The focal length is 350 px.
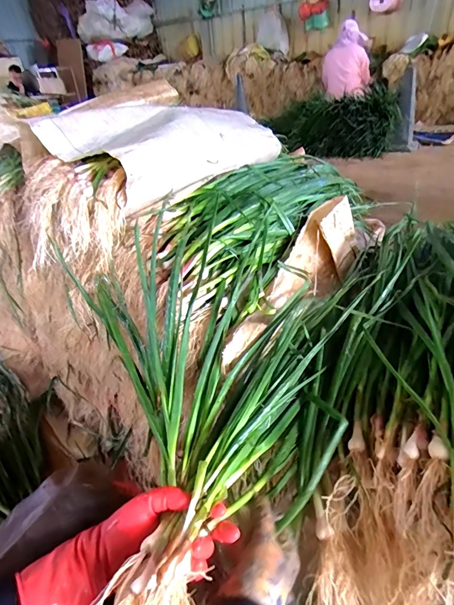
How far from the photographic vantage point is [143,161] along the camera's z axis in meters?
0.62

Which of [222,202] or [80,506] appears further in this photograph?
[222,202]

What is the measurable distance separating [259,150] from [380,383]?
2.157 feet

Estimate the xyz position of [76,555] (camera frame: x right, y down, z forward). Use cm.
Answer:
(-14.7, 24.8, 34.7)

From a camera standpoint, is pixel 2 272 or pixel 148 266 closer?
pixel 148 266

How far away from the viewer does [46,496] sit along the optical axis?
0.41m

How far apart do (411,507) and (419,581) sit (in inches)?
2.33

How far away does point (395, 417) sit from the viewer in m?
0.42

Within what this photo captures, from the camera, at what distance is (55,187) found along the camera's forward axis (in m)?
0.62

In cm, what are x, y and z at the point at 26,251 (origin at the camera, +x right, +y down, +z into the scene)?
(-43.4, -11.0, 76.7)

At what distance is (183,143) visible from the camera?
0.71 metres

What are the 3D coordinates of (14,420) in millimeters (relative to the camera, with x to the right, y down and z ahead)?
(-625, 348, 1041)

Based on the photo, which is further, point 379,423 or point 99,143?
point 99,143

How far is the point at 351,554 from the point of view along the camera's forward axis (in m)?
0.38

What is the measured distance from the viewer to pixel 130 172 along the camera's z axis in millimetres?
594

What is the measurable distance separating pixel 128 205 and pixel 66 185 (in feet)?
0.38

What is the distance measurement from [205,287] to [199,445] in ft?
0.77

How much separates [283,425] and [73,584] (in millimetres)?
273

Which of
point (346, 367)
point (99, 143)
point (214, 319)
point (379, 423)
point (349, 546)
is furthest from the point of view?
point (99, 143)

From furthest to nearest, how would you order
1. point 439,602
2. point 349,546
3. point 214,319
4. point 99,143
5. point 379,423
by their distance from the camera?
point 99,143
point 214,319
point 379,423
point 349,546
point 439,602

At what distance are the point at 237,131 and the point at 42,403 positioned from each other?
3.071 ft

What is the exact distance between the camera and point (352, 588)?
0.37 metres

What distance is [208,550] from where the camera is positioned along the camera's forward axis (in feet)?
1.14
